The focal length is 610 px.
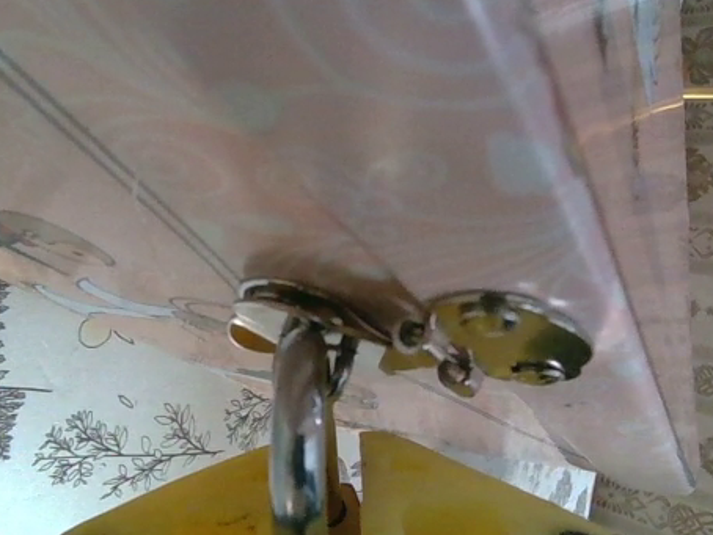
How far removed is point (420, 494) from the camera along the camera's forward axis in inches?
2.93

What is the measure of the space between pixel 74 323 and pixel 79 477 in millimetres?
38

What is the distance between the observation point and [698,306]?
0.66m

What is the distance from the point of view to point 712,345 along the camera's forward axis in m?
0.65

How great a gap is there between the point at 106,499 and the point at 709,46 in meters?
0.77

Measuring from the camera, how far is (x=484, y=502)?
0.07m

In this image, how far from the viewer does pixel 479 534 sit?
0.07 m

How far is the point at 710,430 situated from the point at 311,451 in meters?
0.69

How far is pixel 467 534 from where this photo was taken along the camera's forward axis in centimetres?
7.3

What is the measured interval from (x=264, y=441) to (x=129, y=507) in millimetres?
131

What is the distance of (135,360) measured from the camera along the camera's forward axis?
0.15m

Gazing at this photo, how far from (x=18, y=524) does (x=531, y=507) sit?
11.7cm

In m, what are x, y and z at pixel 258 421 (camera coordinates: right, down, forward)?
(-0.031, 0.049, 0.195)

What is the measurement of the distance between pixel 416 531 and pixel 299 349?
0.99 inches

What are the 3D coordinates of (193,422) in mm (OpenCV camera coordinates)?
(-46, 44, 172)

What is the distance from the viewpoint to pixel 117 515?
0.07 meters

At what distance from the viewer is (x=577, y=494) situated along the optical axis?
1.879 ft

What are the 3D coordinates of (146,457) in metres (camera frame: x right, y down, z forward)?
(-0.056, 0.050, 0.160)
